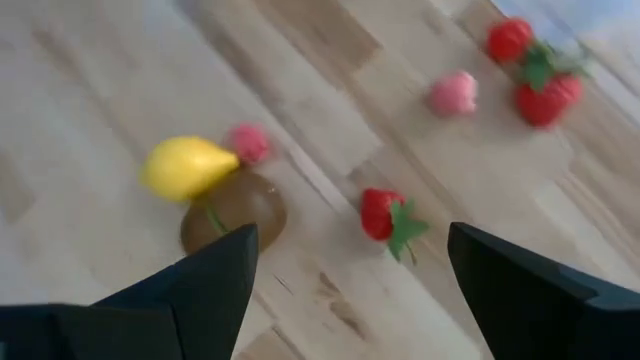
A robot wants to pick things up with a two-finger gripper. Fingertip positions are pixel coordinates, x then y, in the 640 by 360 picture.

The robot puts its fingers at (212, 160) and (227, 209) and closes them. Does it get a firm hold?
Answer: No

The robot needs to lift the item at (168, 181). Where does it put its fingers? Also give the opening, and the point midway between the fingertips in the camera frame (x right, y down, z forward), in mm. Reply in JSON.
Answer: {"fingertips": [[157, 202], [283, 172]], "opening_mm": 90, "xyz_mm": [-71, 4, 215]}

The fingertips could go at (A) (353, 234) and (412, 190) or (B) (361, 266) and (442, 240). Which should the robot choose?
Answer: A

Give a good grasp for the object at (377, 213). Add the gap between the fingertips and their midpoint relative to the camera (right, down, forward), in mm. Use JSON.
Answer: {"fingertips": [[359, 247], [416, 188]], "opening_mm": 53, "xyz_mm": [41, 24, 210]}

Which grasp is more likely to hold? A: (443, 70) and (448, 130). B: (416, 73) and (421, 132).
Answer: A

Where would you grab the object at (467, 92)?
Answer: [[413, 101], [484, 98]]

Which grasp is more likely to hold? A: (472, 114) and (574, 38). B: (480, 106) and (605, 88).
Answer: B

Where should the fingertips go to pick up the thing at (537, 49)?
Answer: [[492, 12], [569, 130]]

